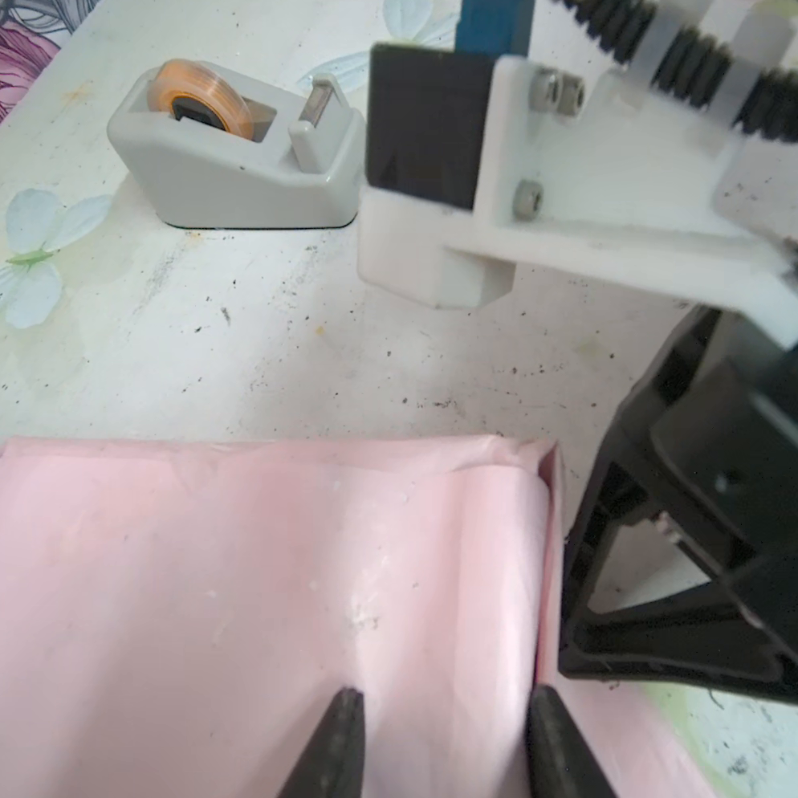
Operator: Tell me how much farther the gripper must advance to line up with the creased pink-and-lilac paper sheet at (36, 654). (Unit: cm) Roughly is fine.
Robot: Around 2 cm
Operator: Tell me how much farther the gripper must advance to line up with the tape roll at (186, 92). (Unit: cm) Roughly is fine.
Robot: Around 22 cm
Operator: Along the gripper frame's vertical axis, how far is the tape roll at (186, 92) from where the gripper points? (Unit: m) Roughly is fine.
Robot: 0.10 m up
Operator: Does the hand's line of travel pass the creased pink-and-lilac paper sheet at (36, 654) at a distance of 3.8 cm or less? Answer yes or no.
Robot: No
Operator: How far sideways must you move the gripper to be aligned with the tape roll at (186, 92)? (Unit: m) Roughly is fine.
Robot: 0.11 m left
